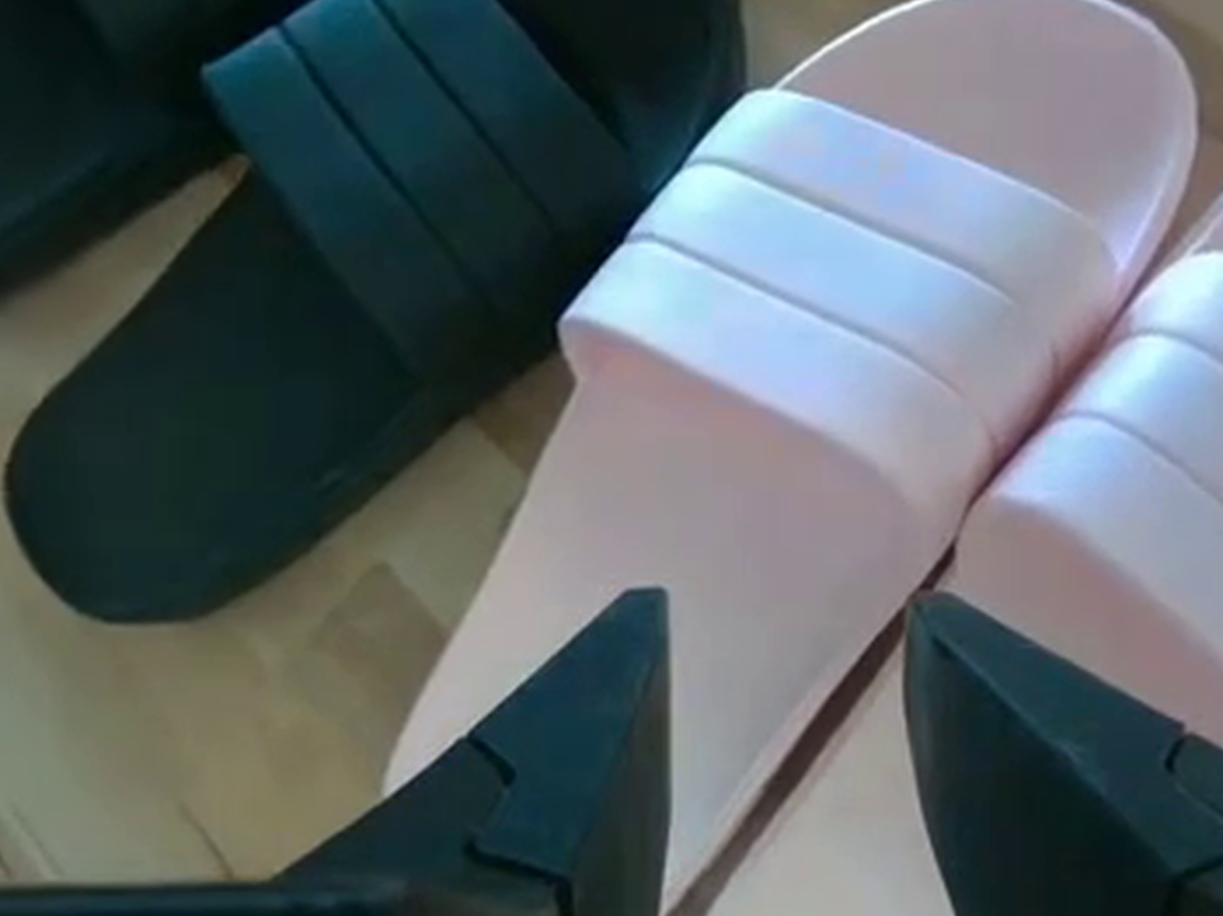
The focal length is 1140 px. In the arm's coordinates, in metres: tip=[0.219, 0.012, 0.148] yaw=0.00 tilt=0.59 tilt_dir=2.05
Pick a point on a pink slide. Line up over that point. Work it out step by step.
Pink slide: at (844, 308)
Where the gripper would land: (963, 635)
Gap right in the image ~ -0.016 m
Gap up in the image ~ 0.064 m
Image right, in the arm's axes = (cos(yaw), sin(yaw)) = (cos(0.00), sin(0.00)) = (1.000, 0.000)
Image up, in the arm's axes = (-sin(yaw), cos(yaw)) = (0.000, 1.000)
Move = gap right * image right + gap up * image up = -0.016 * (1.000, 0.000) + 0.064 * (0.000, 1.000) = (-0.016, 0.064) m
New position = tip + move = (0.219, 0.012) + (-0.016, 0.064) = (0.203, 0.076) m
Length of the move = sqrt((-0.016)**2 + 0.064**2) = 0.066 m
Lined up to begin with (within 0.02 m)? 0.066 >= 0.02, so no
